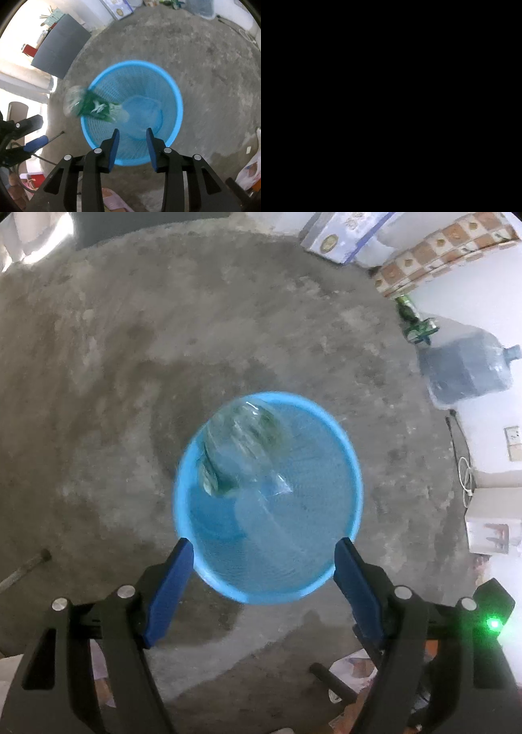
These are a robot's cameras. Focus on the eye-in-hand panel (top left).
Prompt: Check: the spot at pixel (50,130) nearer than 40cm to camera?
Response: No.

Prompt: Assess if the spot at pixel (94,154) is at a larger distance from the camera than the spot at pixel (164,31).
Response: No.

Prompt: Tell me how much more distant the spot at pixel (165,49) is than the spot at pixel (141,187).
Response: 8.4cm.

Prompt: What's nearer the camera in this picture, the spot at pixel (73,77) or the concrete floor seen at (212,65)?
Response: The concrete floor seen at (212,65).

Prompt: Distance of the spot at pixel (141,187) relative to the concrete floor seen at (212,65)?
Response: 70.3cm.

Prompt: What's the z-distance of the spot at pixel (174,66) from the camera?
Response: 42.8cm.

Prompt: If I drew a straight line from the spot at pixel (50,130) to the spot at pixel (73,77), how long would it be?
Response: 57.5cm.

